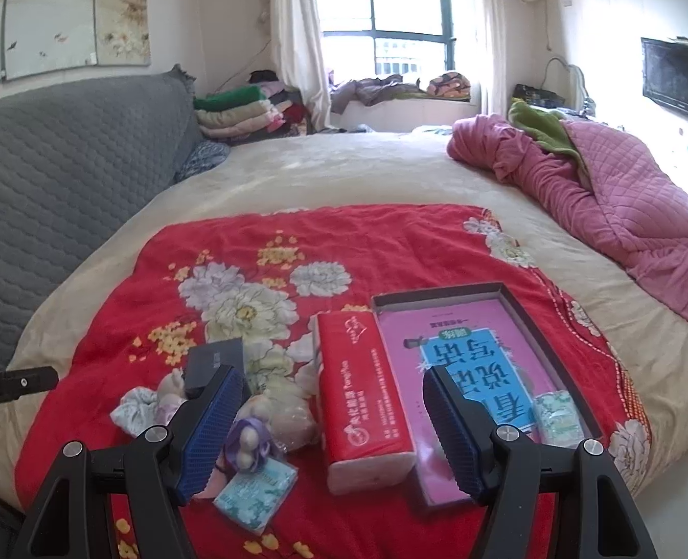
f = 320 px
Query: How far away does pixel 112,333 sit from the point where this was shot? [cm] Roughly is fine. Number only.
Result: 43
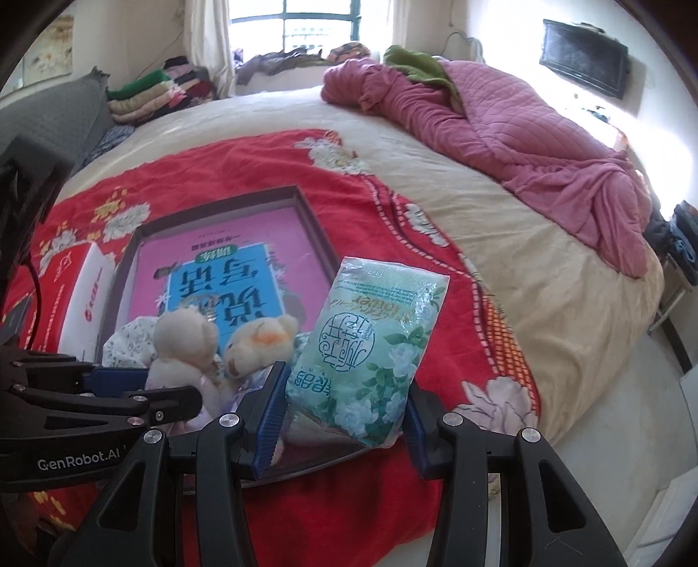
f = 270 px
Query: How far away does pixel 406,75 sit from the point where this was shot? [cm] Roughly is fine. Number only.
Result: 68
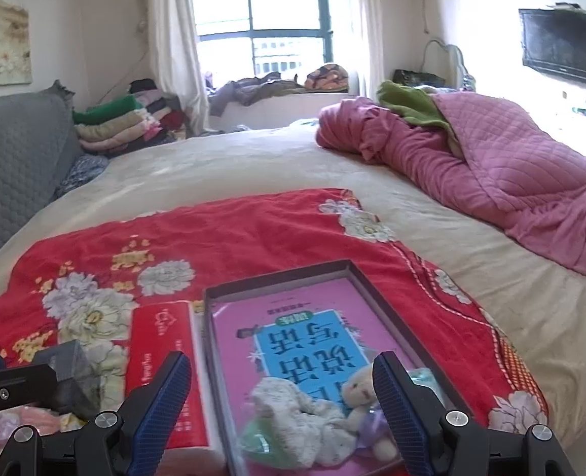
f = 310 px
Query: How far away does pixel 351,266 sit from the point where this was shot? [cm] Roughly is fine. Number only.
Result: 47
